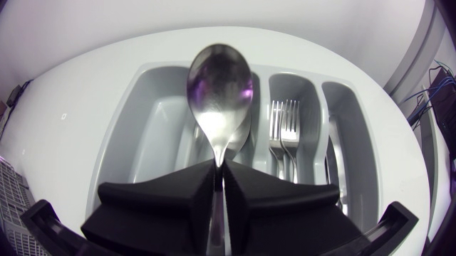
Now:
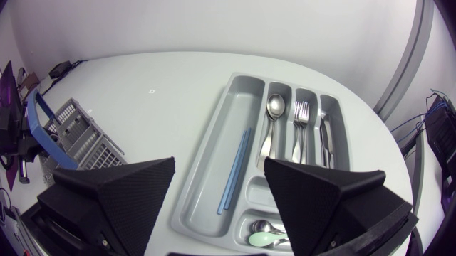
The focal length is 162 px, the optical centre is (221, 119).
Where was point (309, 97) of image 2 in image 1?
[299, 90]
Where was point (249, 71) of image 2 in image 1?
[189, 52]
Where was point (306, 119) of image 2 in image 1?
[295, 137]
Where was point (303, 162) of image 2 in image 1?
hidden
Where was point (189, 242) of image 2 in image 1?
out of view
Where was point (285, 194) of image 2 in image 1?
on the gripper
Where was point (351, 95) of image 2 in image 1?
[356, 71]
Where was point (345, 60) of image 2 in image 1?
[337, 21]
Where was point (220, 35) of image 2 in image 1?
[150, 10]
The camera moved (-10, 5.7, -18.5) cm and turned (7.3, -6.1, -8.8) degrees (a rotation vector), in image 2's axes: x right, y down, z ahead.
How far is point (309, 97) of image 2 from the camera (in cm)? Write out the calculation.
Same point in image 1: (299, 90)
Lens distortion: too large to triangulate
Depth ≈ 35.1 cm
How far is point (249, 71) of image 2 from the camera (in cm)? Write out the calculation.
Same point in image 1: (189, 52)
Lens distortion: too large to triangulate
Depth ≈ 49.5 cm
